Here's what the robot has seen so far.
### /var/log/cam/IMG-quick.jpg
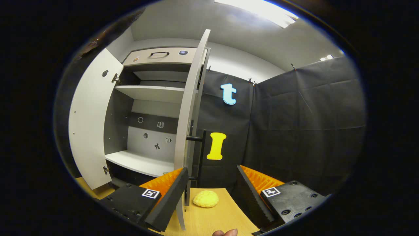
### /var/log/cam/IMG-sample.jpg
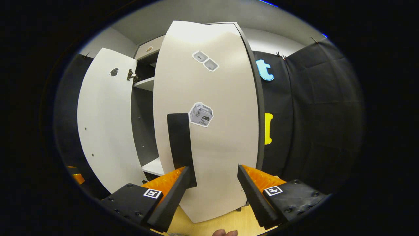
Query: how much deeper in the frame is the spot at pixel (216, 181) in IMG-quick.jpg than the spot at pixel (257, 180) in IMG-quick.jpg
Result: 0.90 m.
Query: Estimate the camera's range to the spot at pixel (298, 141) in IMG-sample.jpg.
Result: 0.74 m.
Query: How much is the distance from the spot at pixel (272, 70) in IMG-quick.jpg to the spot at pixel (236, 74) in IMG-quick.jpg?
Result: 1.60 m.
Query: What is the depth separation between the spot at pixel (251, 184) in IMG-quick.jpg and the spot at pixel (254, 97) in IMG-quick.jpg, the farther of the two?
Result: 1.13 m.
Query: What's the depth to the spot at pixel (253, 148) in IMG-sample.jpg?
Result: 0.28 m.
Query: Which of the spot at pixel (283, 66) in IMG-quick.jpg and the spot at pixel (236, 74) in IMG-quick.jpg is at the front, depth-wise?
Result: The spot at pixel (236, 74) in IMG-quick.jpg.
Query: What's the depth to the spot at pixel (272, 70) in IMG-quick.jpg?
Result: 2.04 m.
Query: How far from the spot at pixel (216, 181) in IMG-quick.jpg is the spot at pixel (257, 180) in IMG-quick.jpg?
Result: 1.13 m.
